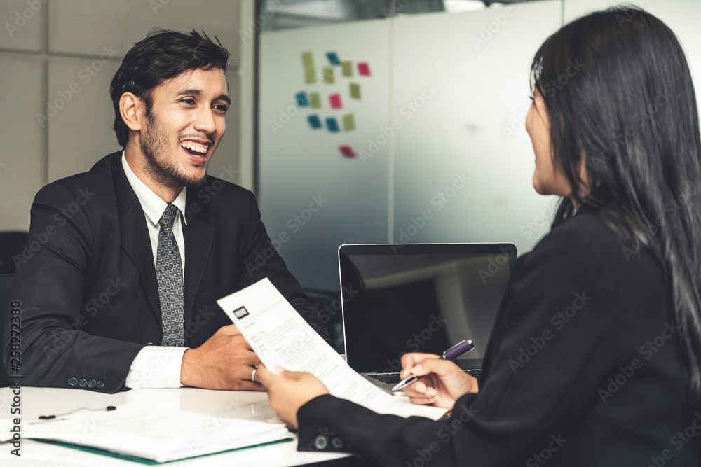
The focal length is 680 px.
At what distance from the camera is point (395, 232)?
3.79 meters

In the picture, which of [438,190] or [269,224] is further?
[269,224]

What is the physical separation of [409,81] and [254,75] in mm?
1007

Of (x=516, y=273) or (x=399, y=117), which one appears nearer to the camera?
(x=516, y=273)

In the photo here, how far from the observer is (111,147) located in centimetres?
330

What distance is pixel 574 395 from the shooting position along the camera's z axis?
0.83 metres

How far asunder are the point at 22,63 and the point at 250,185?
1.45 metres

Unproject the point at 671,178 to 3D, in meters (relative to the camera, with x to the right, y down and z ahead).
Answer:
(0.42, -0.07, 0.89)

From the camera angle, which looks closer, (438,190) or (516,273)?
(516,273)

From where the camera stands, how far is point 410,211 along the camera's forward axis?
3.72m

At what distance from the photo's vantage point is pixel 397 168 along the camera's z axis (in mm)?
3748

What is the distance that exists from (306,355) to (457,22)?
8.89ft

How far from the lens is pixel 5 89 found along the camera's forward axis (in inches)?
116

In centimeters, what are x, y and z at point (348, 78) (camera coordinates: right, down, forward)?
(-1, -89, 388)

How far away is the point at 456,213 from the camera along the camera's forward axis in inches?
138

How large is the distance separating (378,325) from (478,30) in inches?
91.9

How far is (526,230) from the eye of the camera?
3295 mm

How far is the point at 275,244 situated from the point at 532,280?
134 inches

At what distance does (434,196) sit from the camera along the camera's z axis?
3.61 metres

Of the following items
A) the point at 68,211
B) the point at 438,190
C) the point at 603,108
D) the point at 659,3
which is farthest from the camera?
the point at 438,190

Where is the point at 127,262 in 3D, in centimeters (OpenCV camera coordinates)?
(-54, 7, 164)

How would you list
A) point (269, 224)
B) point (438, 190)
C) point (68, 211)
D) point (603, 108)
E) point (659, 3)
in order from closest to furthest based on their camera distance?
1. point (603, 108)
2. point (68, 211)
3. point (659, 3)
4. point (438, 190)
5. point (269, 224)

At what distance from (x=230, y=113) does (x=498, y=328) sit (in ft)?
10.5
